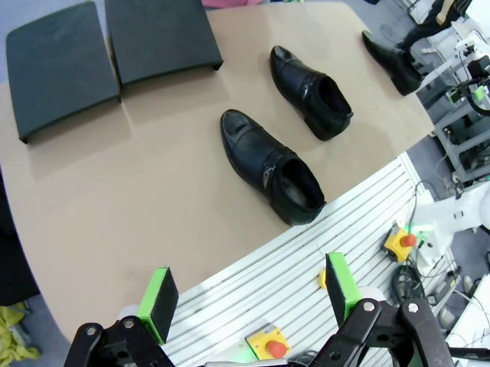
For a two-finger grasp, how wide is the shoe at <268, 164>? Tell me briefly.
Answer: Around 10 centimetres, I'd say.
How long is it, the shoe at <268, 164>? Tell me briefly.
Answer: Estimated 27 centimetres.
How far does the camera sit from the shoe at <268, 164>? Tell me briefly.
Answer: Approximately 49 centimetres.
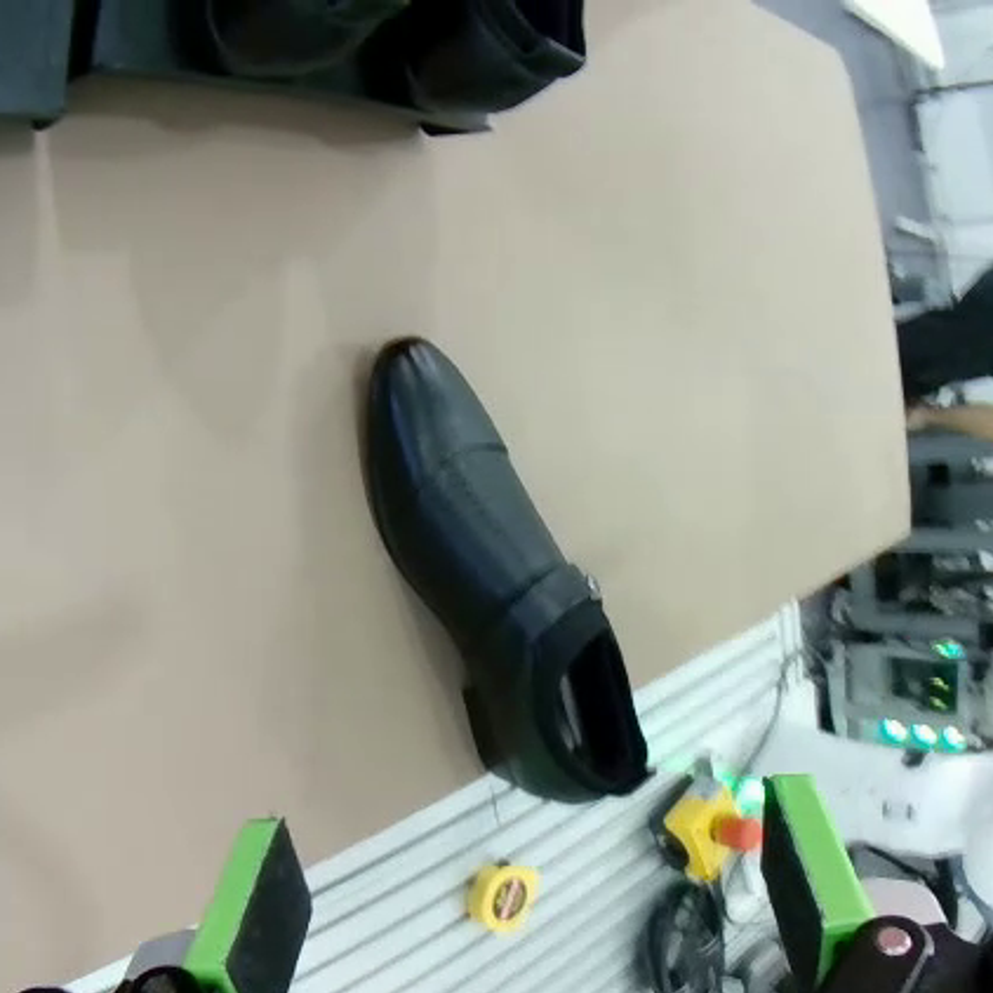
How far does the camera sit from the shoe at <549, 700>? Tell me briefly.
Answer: Approximately 43 centimetres.
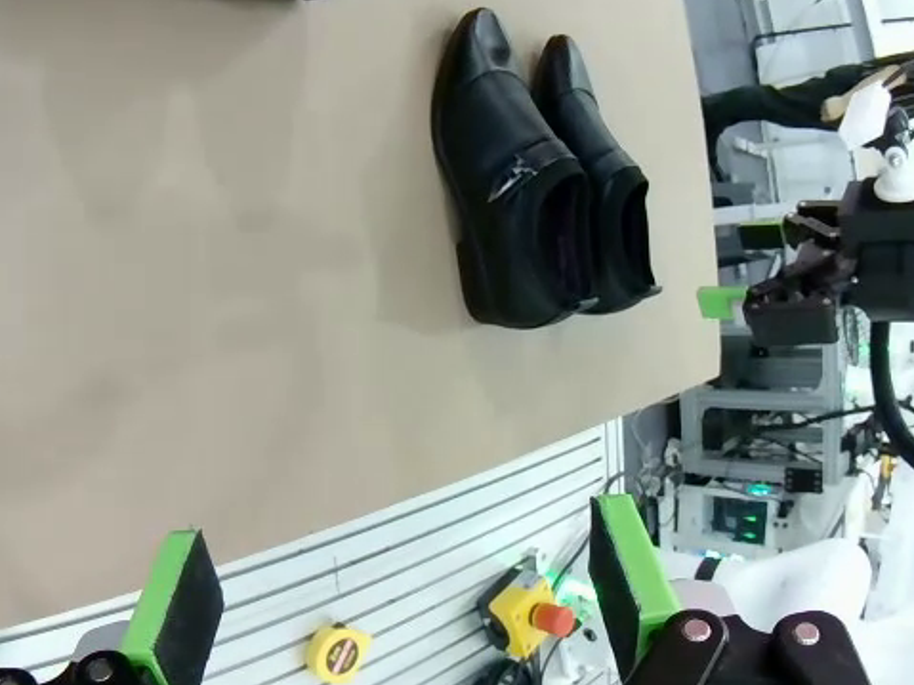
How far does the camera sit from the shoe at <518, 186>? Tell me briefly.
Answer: Approximately 51 centimetres.
